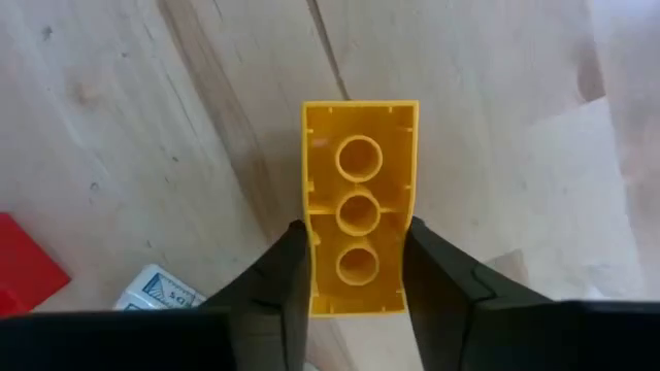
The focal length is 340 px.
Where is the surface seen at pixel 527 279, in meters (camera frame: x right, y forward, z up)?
(0.078, 0.131, -0.038)

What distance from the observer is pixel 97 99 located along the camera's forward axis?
0.107 meters

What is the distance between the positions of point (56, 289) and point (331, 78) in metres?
0.115

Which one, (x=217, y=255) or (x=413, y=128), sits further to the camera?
(x=217, y=255)

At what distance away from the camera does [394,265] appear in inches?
3.99

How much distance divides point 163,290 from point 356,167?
76 mm

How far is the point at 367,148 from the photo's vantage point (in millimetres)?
95

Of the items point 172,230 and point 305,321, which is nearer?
point 305,321

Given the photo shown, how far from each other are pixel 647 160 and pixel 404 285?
4.24 inches

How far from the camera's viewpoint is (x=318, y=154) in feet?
0.313

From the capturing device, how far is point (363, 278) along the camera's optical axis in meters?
0.100

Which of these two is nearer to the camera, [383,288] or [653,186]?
[383,288]

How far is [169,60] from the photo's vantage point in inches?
4.16

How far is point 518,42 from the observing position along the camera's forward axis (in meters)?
0.112

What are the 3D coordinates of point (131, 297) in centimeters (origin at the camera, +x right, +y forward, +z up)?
(-6.0, 10.2, -3.5)

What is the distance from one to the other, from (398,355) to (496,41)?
0.400 feet

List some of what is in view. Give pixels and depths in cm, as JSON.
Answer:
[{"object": "yellow brick", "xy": [357, 207], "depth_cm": 10.0}]

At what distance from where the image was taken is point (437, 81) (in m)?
0.113
